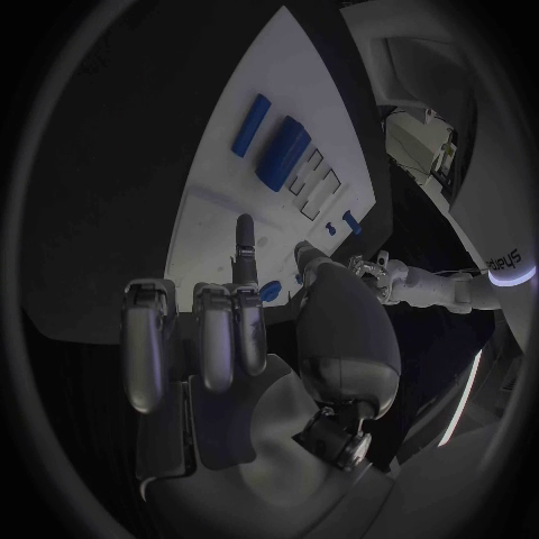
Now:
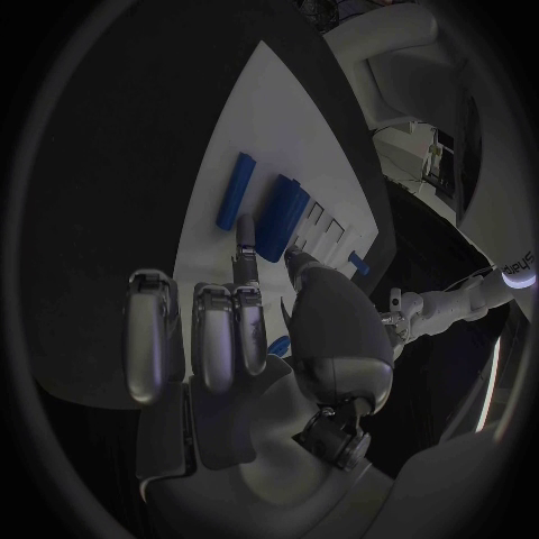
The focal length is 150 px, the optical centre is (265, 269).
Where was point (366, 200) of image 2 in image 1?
[366, 166]
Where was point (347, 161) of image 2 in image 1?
[351, 123]
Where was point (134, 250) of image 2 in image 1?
[151, 165]
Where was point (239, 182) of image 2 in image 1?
[253, 115]
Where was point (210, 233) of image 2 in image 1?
[222, 156]
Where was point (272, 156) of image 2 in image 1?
[283, 101]
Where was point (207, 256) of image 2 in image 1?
[216, 178]
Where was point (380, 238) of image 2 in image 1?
[376, 210]
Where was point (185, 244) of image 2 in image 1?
[199, 163]
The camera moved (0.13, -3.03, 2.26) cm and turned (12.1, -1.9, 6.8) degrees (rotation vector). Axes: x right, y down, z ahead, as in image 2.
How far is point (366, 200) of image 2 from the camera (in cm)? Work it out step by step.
Match in image 1: (366, 166)
Lens distortion: too large to triangulate
Estimated depth ≈ 22.3 cm
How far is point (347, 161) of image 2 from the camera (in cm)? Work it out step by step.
Match in image 1: (351, 123)
Lens distortion: too large to triangulate
Estimated depth ≈ 16.2 cm
